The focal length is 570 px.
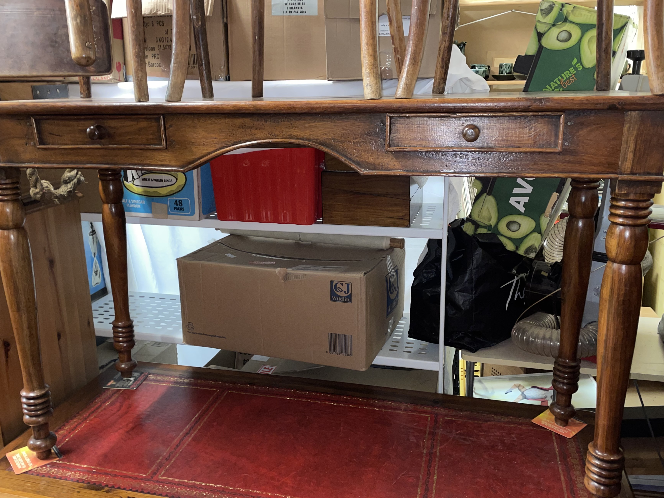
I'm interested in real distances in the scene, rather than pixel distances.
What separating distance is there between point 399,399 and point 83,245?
1.05 metres

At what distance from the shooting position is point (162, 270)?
2419 millimetres

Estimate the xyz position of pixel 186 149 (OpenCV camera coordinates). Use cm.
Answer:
(-28, -19, 107)

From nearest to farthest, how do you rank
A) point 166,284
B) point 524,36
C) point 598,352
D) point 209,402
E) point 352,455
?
1. point 598,352
2. point 352,455
3. point 209,402
4. point 166,284
5. point 524,36

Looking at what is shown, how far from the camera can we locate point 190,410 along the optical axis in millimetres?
1507

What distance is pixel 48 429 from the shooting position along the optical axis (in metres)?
1.32

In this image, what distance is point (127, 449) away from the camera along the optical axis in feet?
4.43

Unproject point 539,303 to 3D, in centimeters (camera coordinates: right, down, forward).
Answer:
(63, 17, 175)

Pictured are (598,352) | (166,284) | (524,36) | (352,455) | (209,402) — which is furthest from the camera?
(524,36)

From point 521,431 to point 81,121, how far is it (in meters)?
1.21

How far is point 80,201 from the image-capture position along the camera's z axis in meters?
1.93

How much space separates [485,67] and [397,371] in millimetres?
2173

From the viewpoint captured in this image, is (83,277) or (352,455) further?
(83,277)

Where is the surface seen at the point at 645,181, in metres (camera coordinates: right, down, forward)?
(0.49, -0.10, 0.89)

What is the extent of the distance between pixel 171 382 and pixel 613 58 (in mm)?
1638

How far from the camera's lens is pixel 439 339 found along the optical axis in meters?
1.71

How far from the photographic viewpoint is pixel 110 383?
5.45 feet

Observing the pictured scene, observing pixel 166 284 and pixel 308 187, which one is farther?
pixel 166 284

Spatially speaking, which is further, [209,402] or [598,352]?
[209,402]

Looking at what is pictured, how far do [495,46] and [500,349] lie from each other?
2.54m

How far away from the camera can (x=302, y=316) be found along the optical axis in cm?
165

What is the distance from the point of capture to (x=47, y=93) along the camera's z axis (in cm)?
168

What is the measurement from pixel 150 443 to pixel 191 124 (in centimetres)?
79
